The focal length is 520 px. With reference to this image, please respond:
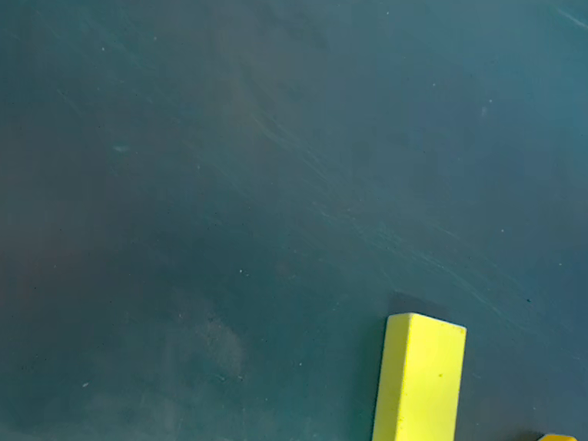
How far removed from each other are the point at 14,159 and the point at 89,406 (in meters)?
0.08

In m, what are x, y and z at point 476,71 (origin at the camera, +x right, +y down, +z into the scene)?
(0.080, -0.060, 0.266)

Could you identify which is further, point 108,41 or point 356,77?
point 356,77

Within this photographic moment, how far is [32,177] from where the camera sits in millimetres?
159

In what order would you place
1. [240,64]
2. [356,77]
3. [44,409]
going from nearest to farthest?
[44,409] < [240,64] < [356,77]

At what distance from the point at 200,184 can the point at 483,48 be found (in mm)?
157

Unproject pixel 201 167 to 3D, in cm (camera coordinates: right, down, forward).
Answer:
(-3.4, -1.7, 18.9)

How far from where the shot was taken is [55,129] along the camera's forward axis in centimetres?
16.6

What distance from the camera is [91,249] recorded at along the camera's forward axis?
0.538ft

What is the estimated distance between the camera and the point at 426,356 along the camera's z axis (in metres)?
0.20

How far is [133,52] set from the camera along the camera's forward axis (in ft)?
0.61

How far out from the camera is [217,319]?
181 mm

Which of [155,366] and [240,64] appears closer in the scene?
[155,366]

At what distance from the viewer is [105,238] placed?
16.7 cm

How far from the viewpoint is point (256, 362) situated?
0.609ft

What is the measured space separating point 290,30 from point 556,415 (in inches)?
8.13

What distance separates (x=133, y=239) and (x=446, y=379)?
13.2 cm

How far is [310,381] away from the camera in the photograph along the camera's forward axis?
7.69 inches

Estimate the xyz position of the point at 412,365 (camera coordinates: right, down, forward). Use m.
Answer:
(0.045, 0.053, 0.201)

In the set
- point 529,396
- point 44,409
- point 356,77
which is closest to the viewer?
point 44,409

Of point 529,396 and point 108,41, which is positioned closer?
point 108,41

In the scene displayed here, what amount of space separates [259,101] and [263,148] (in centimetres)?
1.7

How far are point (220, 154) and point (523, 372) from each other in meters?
0.17
